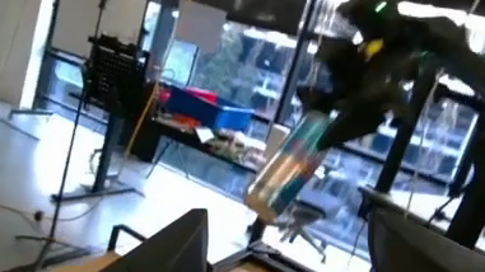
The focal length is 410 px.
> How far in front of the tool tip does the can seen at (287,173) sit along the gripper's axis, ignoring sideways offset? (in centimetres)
Something like 34.3 centimetres.
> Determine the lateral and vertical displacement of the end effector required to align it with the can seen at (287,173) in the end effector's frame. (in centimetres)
You'd move 3.2 centimetres to the right and 12.9 centimetres down.
